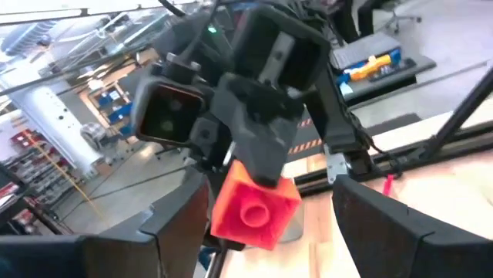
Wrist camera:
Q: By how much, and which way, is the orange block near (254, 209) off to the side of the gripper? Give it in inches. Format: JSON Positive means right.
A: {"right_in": -0.3}
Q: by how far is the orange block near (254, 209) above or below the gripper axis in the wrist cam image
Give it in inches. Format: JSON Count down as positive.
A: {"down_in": 0.3}
